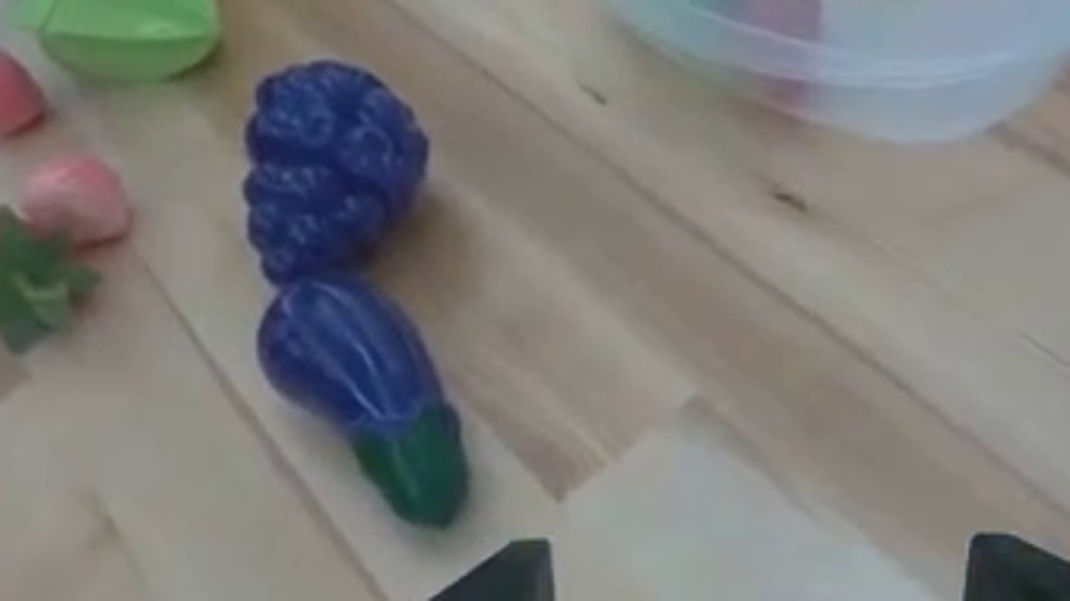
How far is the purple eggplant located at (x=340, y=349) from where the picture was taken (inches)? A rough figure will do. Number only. 10
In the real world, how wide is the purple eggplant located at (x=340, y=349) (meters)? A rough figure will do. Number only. 0.03
